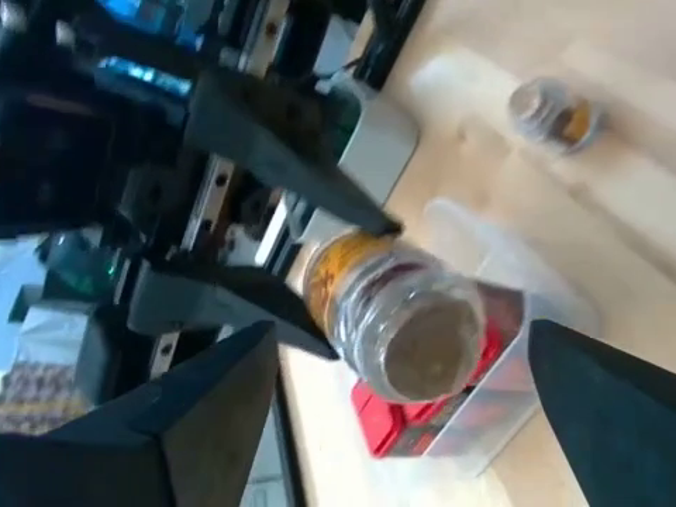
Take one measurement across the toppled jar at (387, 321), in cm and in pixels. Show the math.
Real size ≈ 3.7 cm
Edges: (356, 371), (430, 256)
Size in pixels = sqrt((430 - 356)^2 + (371 - 256)^2) = 137 px
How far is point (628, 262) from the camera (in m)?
0.292
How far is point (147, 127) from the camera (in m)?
0.166
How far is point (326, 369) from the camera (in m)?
0.616
